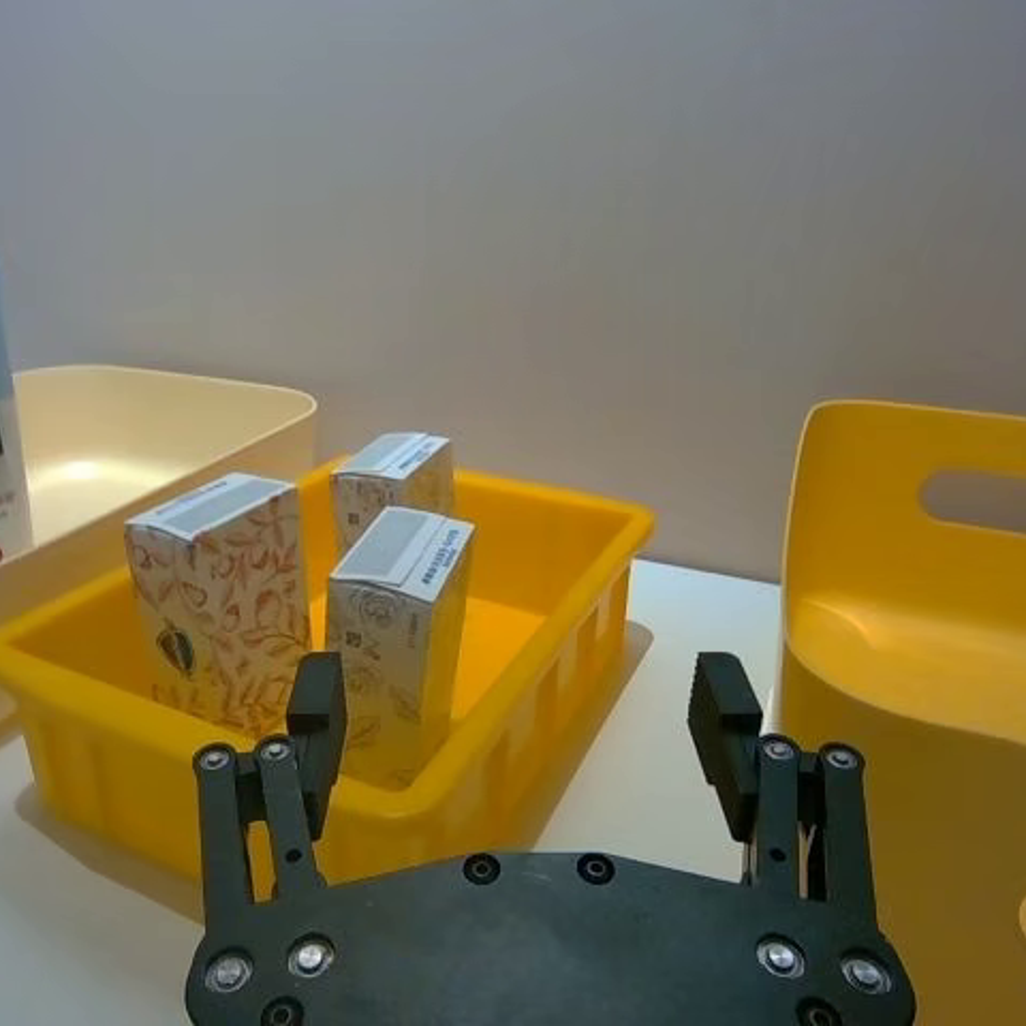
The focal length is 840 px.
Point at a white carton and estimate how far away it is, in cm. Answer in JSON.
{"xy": [216, 556], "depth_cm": 30.5}
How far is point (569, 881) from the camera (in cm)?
11.7
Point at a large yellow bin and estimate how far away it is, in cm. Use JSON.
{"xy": [975, 657], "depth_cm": 43.0}
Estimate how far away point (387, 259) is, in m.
0.52
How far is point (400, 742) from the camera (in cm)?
28.1
